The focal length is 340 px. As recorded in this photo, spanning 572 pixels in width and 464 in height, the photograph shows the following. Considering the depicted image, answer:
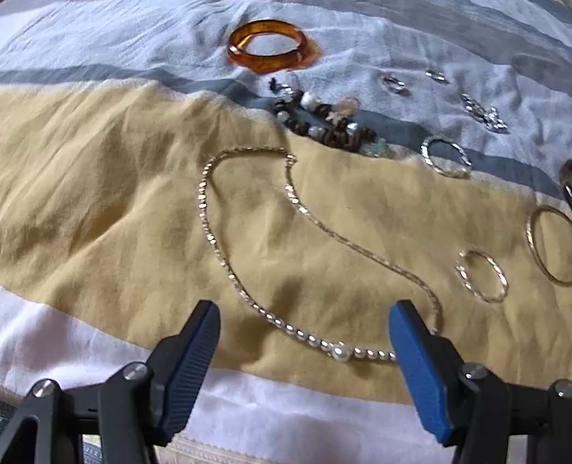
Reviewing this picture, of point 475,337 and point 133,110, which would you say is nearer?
point 475,337

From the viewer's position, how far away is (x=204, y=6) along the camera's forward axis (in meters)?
0.30

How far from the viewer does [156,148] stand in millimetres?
195

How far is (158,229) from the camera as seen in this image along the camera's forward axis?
0.17 meters

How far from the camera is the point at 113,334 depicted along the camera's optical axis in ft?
0.47

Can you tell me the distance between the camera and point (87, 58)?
9.84 inches

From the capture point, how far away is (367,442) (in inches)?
4.66

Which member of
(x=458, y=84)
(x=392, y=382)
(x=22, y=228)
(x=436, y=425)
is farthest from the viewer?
(x=458, y=84)

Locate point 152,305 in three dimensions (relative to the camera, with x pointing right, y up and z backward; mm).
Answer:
(-65, -36, -151)

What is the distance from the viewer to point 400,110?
237 millimetres

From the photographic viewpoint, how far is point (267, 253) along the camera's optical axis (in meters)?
0.17

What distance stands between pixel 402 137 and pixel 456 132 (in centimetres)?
5.7

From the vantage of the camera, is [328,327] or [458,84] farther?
[458,84]

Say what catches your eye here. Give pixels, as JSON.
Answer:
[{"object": "twisted silver bangle", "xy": [446, 156]}, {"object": "long pearl-and-chain necklace", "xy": [340, 351]}, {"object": "amber bangle", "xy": [268, 45]}, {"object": "twisted hoop", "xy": [482, 274]}, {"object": "dark beaded bracelet", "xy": [327, 124]}]

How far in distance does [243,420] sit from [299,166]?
0.484ft

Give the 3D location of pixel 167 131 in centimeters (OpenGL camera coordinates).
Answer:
(-7.7, 6.3, -19.8)

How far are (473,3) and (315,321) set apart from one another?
621 millimetres

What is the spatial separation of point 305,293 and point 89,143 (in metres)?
0.17
